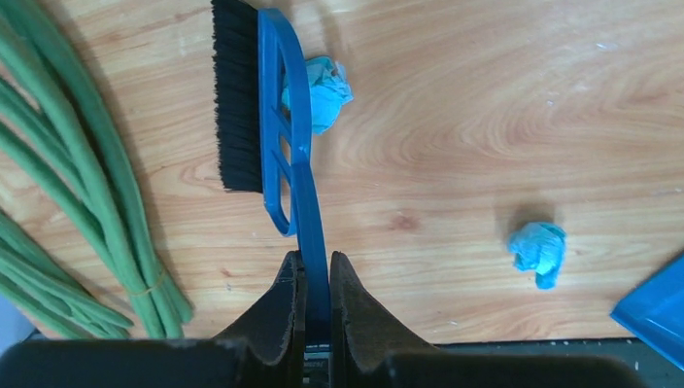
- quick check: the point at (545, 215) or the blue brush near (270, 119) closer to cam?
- The blue brush near (270, 119)
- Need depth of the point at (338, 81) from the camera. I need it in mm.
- 194 millimetres
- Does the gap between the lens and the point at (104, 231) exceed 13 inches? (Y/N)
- N
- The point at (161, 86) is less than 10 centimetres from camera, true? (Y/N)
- N
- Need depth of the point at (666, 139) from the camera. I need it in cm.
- 20.1 centimetres
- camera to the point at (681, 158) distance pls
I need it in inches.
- 8.1 inches
